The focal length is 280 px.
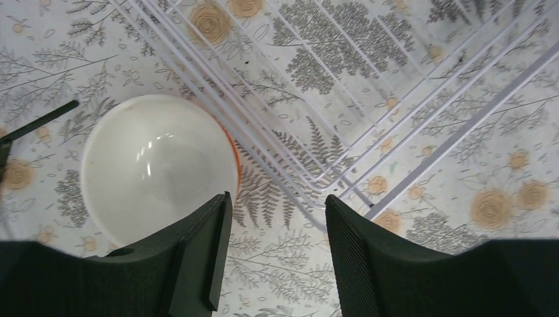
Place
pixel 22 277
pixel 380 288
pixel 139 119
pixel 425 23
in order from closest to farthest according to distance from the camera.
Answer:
pixel 22 277 → pixel 380 288 → pixel 139 119 → pixel 425 23

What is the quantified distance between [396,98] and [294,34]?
0.11 meters

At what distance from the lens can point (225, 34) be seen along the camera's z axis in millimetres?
264

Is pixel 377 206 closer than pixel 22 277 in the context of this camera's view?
No

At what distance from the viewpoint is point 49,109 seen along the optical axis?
27.0 centimetres

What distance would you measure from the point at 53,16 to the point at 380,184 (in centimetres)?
34.9

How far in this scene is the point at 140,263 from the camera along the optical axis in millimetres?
56

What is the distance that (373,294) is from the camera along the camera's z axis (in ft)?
0.23

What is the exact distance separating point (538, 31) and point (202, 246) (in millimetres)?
348

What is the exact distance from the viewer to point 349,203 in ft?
0.91

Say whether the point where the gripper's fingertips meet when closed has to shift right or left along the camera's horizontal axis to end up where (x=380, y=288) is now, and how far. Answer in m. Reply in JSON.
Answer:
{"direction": "right", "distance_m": 0.026}

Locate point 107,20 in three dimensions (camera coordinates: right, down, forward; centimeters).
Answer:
(-16.2, -13.2, 26.3)

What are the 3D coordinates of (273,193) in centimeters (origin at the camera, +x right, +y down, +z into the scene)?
(-0.7, 3.1, 27.7)

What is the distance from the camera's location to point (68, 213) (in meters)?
0.28

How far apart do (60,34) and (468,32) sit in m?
0.38

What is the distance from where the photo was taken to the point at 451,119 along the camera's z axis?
27.0 cm

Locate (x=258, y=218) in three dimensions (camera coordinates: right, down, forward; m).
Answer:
(-0.022, 0.056, 0.279)

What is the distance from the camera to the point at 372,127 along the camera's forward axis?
27.1cm

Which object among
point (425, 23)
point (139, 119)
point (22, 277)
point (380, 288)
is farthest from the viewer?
point (425, 23)

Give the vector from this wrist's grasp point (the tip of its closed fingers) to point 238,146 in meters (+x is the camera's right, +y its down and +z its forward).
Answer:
(-0.039, -0.033, 0.124)

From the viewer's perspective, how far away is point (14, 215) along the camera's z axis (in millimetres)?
280

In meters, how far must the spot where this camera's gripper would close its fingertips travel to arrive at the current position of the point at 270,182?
0.13

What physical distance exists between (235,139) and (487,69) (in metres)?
0.25

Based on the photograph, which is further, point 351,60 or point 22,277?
point 351,60

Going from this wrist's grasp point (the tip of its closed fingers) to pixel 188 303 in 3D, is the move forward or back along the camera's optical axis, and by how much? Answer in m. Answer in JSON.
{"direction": "back", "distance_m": 0.067}

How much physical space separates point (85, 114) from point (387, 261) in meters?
0.30
